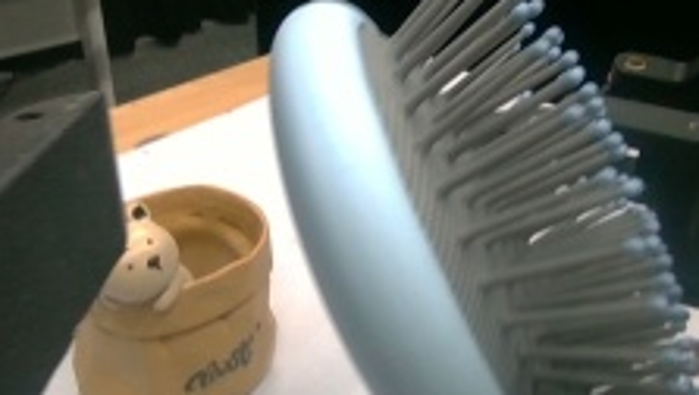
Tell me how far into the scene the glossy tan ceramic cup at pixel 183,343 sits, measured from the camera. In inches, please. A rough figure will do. 10 inches
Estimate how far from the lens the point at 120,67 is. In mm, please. 2282 millimetres
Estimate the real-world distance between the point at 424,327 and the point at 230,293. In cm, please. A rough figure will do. 20 centimetres
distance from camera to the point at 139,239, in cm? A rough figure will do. 23 centimetres
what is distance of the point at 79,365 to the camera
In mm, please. 276 millimetres
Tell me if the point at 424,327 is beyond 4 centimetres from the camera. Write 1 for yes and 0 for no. 1
